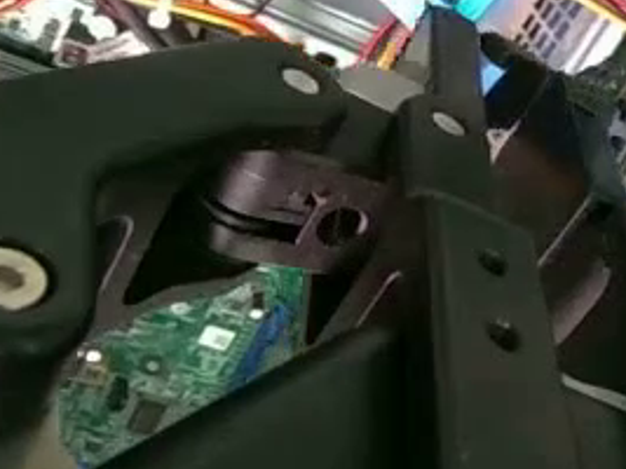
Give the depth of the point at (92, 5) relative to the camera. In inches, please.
about 13.0 inches
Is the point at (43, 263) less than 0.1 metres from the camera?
yes
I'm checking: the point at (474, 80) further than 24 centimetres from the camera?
no
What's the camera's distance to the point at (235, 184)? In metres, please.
about 0.108 metres
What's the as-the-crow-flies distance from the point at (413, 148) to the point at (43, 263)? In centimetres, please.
about 5.1 centimetres
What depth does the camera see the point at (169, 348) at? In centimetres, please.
about 42.7 centimetres
